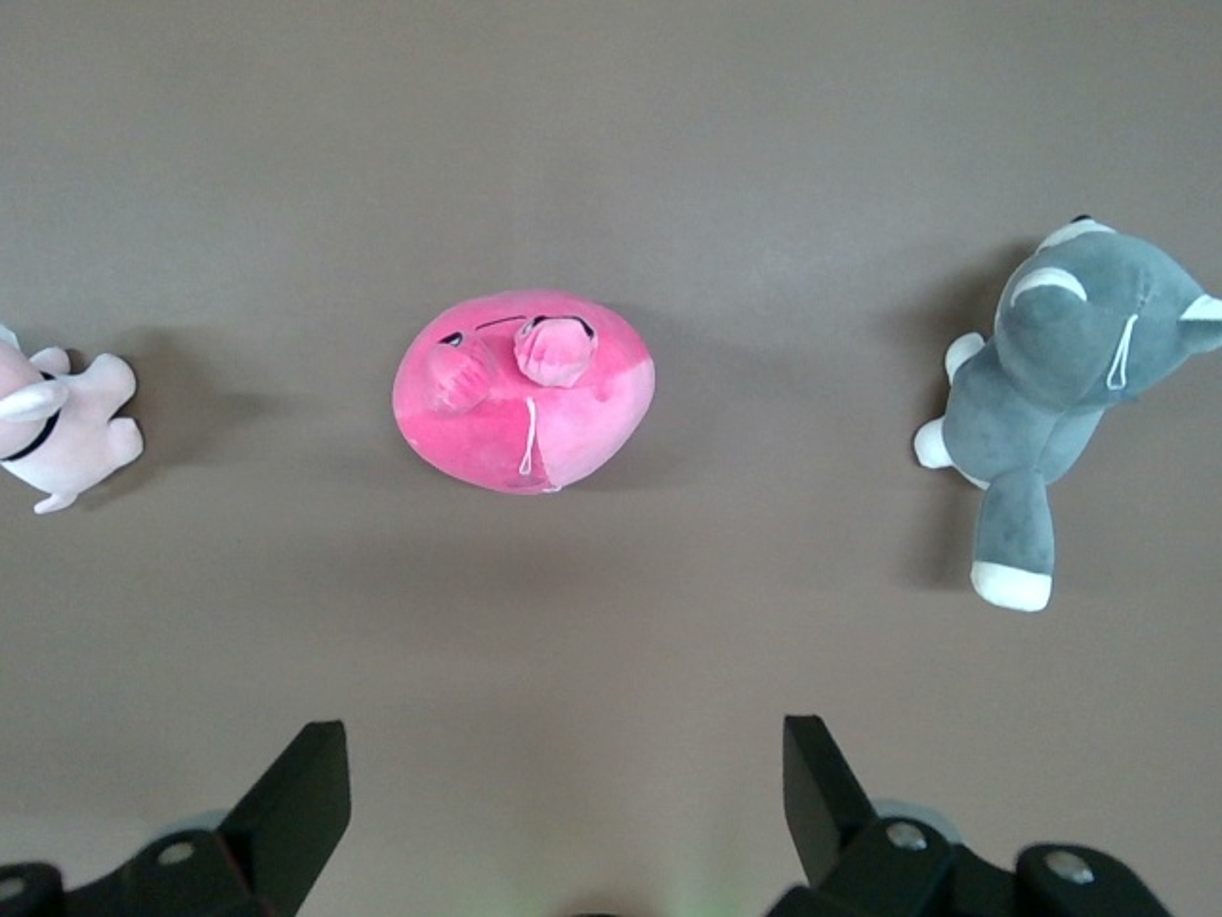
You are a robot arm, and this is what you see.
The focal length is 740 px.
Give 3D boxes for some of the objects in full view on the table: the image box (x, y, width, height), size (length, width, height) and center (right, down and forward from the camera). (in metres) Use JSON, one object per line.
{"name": "pink round plush toy", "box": [393, 290, 262, 205], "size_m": [0.156, 0.148, 0.198], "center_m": [-0.058, -0.046, 0.523]}

